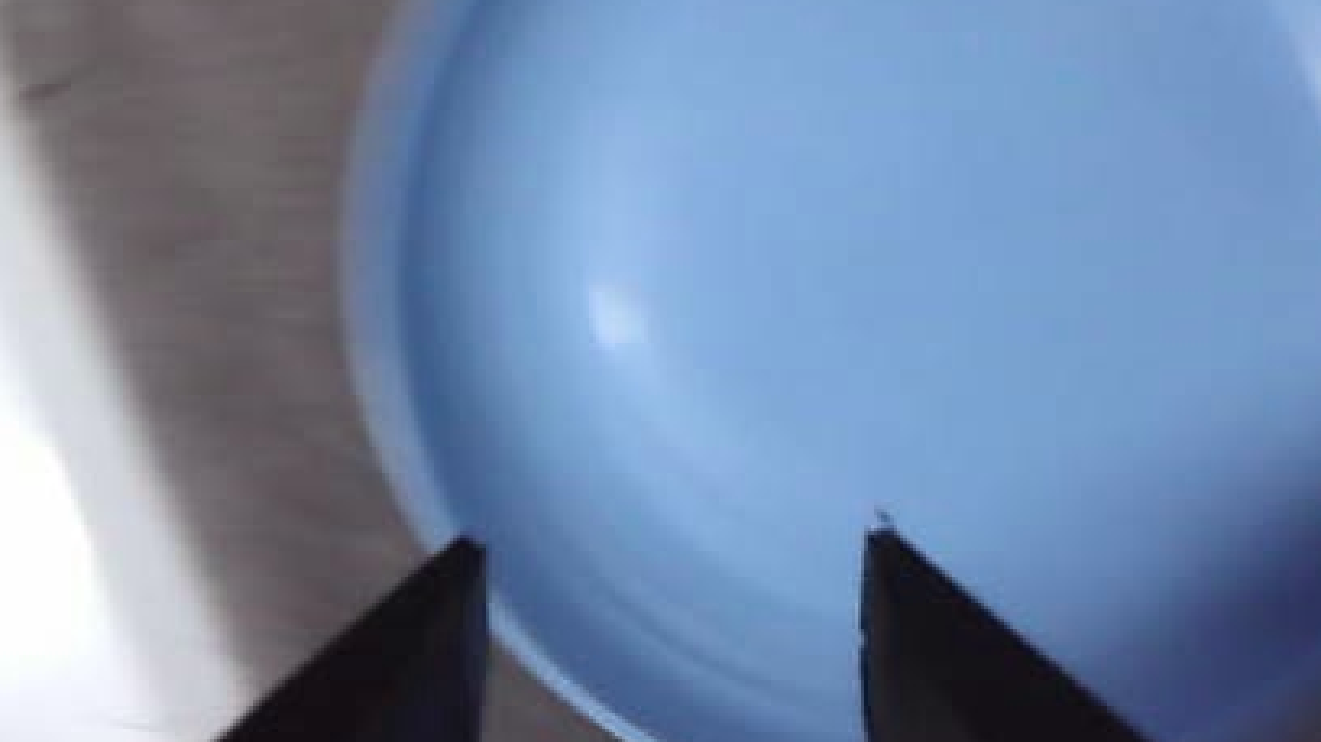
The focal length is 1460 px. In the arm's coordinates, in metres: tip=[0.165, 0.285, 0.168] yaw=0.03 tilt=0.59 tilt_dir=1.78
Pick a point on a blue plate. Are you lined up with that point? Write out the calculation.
Blue plate: pixel (998, 179)
Going straight down, the gripper lands at: (754, 565)
Gap right in the picture: about 0.044 m
Gap up in the picture: about 0.068 m
Picture right, in the arm's axes = (cos(yaw), sin(yaw)) = (cos(0.03), sin(0.03)) = (1.000, 0.030)
Picture up, in the arm's axes = (-sin(yaw), cos(yaw)) = (-0.030, 1.000)
Move = gap right * picture right + gap up * picture up = 0.044 * (1.000, 0.030) + 0.068 * (-0.030, 1.000) = (0.042, 0.069) m
New position = tip + move = (0.165, 0.285) + (0.042, 0.069) = (0.207, 0.354) m
Length of the move = sqrt(0.042^2 + 0.069^2) = 0.081 m
Lined up (within 0.02 m)? 0.081 >= 0.02, so no
